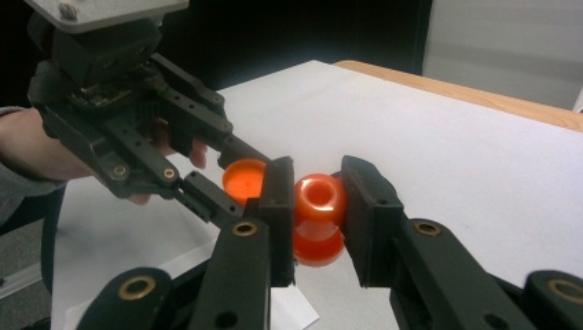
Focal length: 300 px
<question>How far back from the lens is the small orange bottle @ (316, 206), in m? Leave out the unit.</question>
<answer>0.092</answer>
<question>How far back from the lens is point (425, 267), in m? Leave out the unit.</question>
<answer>0.058</answer>
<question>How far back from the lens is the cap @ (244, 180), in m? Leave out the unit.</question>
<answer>0.159</answer>
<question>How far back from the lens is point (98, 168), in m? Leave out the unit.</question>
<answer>0.142</answer>
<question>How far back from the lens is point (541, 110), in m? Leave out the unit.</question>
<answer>0.398</answer>
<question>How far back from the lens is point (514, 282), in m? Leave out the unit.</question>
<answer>0.191</answer>
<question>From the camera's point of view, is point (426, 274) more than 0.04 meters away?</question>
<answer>yes</answer>
